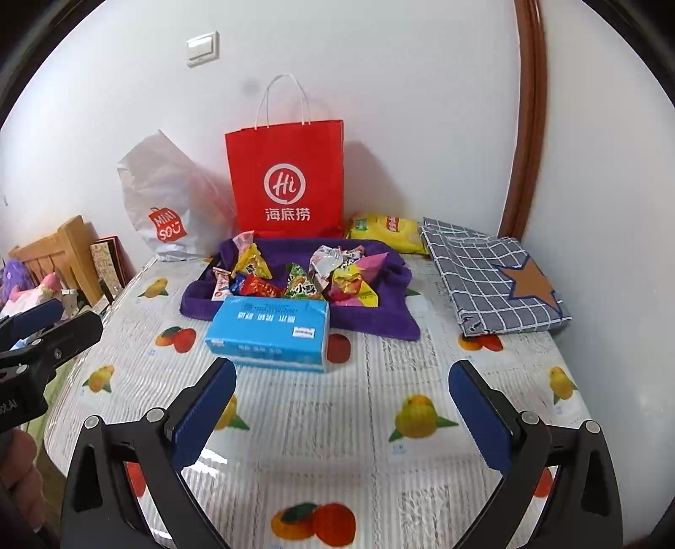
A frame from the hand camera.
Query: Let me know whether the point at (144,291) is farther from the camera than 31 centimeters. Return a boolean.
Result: True
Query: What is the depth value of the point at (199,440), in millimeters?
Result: Roughly 69 millimeters.
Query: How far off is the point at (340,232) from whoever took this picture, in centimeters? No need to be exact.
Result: Roughly 53 centimeters.
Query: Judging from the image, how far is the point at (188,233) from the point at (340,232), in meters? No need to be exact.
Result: Roughly 0.33 meters.
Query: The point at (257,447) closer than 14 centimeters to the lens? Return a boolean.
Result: False
